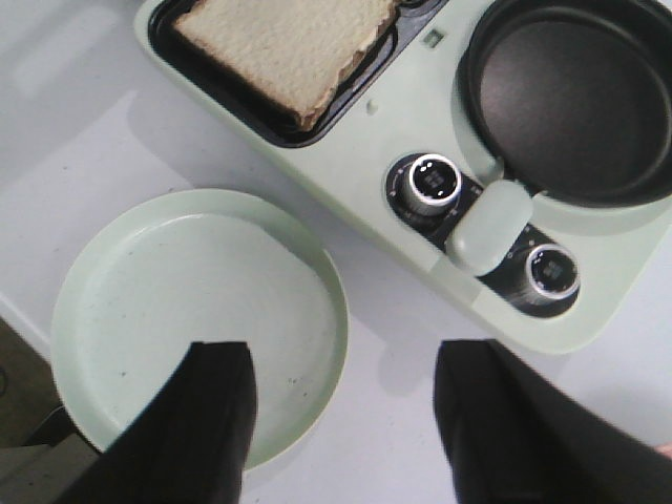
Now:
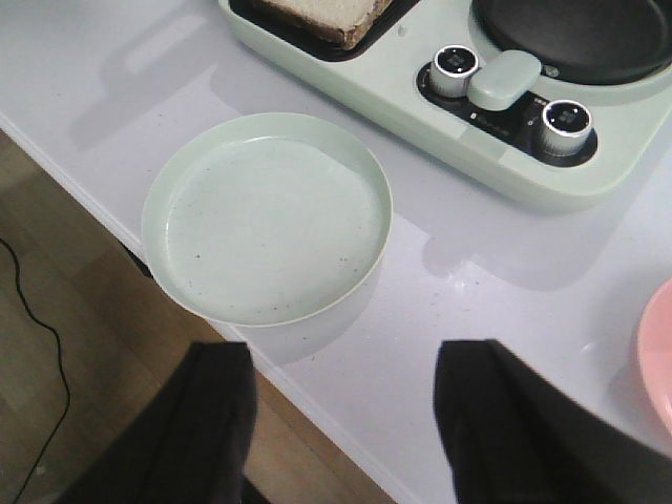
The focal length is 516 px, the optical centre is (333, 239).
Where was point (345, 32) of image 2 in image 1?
[303, 116]
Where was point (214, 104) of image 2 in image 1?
[136, 153]
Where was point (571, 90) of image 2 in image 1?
[560, 212]
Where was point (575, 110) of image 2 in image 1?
[563, 262]
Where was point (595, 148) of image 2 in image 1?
[576, 297]
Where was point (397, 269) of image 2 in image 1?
[350, 391]
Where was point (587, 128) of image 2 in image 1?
[573, 287]
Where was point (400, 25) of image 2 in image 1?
[369, 99]
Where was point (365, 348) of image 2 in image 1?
[314, 488]
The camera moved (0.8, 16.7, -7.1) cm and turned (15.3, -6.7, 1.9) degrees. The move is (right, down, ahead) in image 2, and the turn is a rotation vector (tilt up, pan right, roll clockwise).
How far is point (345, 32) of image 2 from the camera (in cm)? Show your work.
Match in image 1: (303, 116)
Lens distortion: small
Without the rotation = (303, 116) rotated by (-15.3, 6.7, -1.9) degrees = (362, 256)
Parallax in y = 256 - 32 = 224 px
Pixels from centre = 256 - 239 = 17 px
Depth = (focal length · move down - pixels from centre · move ahead) / parallax = (516 · 16.7 - 17 · (-7.1)) / 224 = (8617.2 - (-120.7)) / 224 = 8737.9 / 224 = 39.0 cm
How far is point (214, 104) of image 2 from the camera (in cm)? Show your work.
Match in image 1: (136, 153)
Lens distortion: small
Without the rotation = (136, 153) rotated by (-15.3, 6.7, -1.9) degrees = (203, 298)
Parallax in y = 298 - 104 = 194 px
Pixels from centre = 298 - 239 = 59 px
Depth = (focal length · move down - pixels from centre · move ahead) / parallax = (516 · 16.7 - 59 · (-7.1)) / 194 = (8617.2 - (-418.9)) / 194 = 9036.1 / 194 = 46.6 cm
